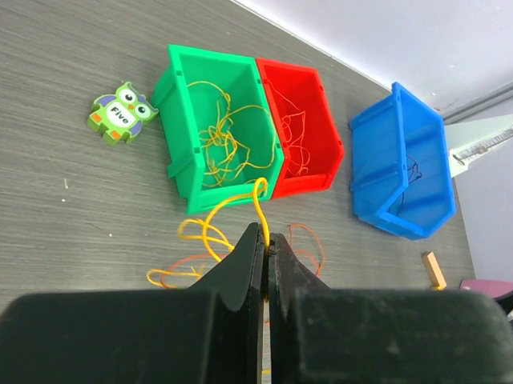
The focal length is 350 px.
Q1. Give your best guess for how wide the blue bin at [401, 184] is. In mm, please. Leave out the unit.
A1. 179

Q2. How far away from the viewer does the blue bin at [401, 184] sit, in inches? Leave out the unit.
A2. 20.5

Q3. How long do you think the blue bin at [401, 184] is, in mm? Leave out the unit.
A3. 251

